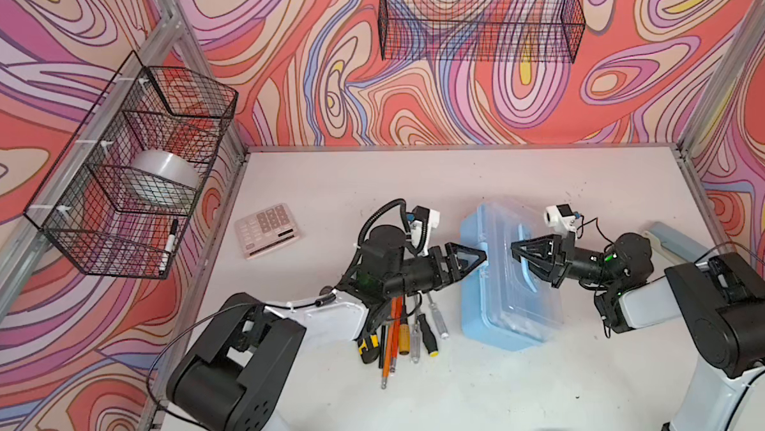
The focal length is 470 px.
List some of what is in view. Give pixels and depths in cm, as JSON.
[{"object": "white tape roll", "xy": [167, 182], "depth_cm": 71.3}]
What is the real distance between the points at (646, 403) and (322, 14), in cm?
99.3
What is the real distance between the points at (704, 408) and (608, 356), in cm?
30.1
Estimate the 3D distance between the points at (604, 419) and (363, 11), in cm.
92.3
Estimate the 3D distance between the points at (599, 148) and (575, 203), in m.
0.233
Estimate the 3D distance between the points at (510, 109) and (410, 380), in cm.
69.7
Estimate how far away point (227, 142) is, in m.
1.216
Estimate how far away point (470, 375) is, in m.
0.866
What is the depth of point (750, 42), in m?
1.021
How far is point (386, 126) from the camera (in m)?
1.225
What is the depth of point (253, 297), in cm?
51.8
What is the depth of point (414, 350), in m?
0.884
